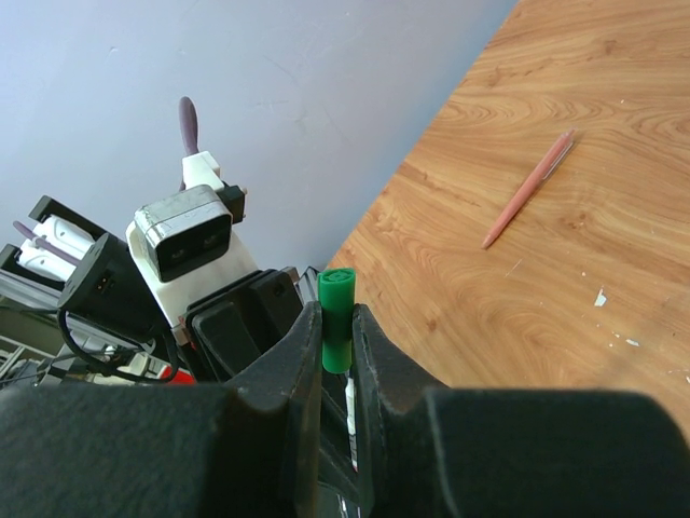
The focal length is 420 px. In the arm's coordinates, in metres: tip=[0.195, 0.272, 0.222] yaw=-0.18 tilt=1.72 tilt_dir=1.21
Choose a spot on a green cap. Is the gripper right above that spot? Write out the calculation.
Green cap: at (336, 283)
Going straight down, the gripper lands at: (626, 495)
Offset right in the picture: about 0.016 m (as if seen from straight overhead; perspective puts the point's pixel left of the landing spot)
Offset up in the picture: about -0.005 m (as if seen from straight overhead; perspective puts the point's pixel above the landing spot)
Picture right, in the arm's axes = (cos(yaw), sin(yaw)) = (cos(-0.18), sin(-0.18)) = (0.984, -0.179)
Picture up, in the arm's axes = (-sin(yaw), cos(yaw)) = (0.179, 0.984)
Move = offset right * picture right + offset up * picture up = 0.016 * (0.984, -0.179) + (-0.005) * (0.179, 0.984) = (0.015, -0.008) m
Target = tip + move = (0.195, 0.272) + (0.015, -0.008) = (0.210, 0.264) m
Length of the move = sqrt(0.015^2 + (-0.008)^2) = 0.017 m
Lined up (within 0.02 m)? 0.017 < 0.02, so yes
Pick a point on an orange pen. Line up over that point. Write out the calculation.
Orange pen: at (562, 146)
Going straight down, the gripper lands at: (626, 495)
Offset right in the picture: about 0.108 m (as if seen from straight overhead; perspective puts the point's pixel left of the landing spot)
Offset up in the picture: about 0.283 m
Picture right, in the arm's axes = (cos(yaw), sin(yaw)) = (cos(-0.18), sin(-0.18)) = (0.984, -0.179)
Picture up, in the arm's axes = (-sin(yaw), cos(yaw)) = (0.179, 0.984)
Move = offset right * picture right + offset up * picture up = 0.108 * (0.984, -0.179) + 0.283 * (0.179, 0.984) = (0.157, 0.259) m
Target = tip + move = (0.195, 0.272) + (0.157, 0.259) = (0.352, 0.531) m
Length of the move = sqrt(0.157^2 + 0.259^2) = 0.303 m
Already lined up (within 0.02 m)? 0.303 >= 0.02, so no
